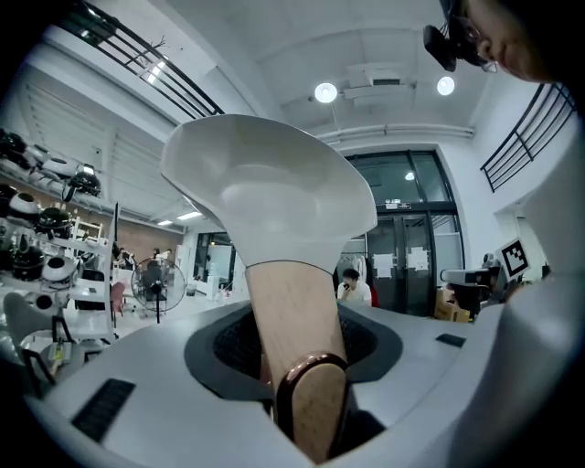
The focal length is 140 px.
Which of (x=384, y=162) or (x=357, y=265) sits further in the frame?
(x=384, y=162)

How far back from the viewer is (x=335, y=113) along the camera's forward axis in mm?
3518

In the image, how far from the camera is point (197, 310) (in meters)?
3.201

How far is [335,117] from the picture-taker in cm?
343.4

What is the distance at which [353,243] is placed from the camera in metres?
3.459

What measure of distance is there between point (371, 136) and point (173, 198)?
6059 millimetres

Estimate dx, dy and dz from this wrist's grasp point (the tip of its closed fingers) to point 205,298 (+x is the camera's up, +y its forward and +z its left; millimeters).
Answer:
(-2400, 4263, 3291)

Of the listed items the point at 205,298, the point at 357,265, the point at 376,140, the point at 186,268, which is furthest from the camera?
the point at 186,268

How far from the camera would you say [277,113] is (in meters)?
3.699

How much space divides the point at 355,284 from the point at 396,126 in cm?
462.0

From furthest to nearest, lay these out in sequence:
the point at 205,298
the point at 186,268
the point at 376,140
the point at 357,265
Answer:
the point at 186,268
the point at 205,298
the point at 376,140
the point at 357,265

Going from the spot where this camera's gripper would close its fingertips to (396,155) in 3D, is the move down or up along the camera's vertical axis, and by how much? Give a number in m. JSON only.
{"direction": "up", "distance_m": 2.581}

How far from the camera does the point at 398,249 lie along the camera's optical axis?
3.011m

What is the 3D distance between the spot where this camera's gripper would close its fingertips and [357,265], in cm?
305.8

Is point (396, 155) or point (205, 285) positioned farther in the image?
point (205, 285)

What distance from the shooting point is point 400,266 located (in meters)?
2.897

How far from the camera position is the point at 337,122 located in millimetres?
3709

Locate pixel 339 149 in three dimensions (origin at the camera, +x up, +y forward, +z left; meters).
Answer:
(2.662, 3.896, -1.474)

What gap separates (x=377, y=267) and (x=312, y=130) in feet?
16.669

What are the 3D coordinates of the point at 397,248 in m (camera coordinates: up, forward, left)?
(-0.391, 3.035, -2.648)

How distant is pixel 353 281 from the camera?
1900 mm

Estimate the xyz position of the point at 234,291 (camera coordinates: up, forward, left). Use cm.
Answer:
(-170.7, 369.2, 171.7)

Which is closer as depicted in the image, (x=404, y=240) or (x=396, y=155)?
(x=404, y=240)

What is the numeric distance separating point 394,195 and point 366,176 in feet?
3.268

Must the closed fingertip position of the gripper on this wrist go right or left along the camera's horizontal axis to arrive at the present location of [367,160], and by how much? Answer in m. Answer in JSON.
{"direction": "right", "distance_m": 2.433}

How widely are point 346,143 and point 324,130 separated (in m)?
1.111

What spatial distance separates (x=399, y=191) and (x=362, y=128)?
7.127ft
